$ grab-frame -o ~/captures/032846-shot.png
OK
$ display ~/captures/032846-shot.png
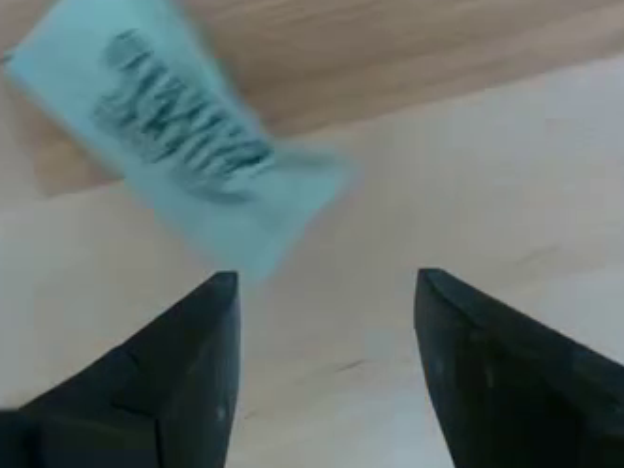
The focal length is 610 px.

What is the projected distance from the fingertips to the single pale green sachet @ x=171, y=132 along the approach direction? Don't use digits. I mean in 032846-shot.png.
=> Two centimetres
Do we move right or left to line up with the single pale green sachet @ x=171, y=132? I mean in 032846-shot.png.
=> Left
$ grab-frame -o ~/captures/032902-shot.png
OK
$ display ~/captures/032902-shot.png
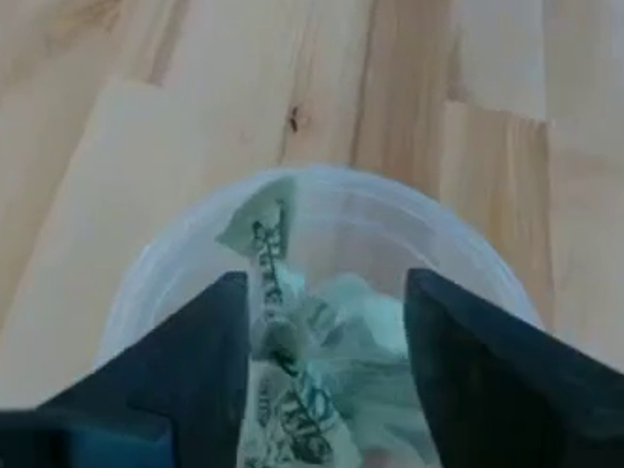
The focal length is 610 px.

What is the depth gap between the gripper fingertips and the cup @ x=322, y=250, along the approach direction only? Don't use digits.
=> Six centimetres
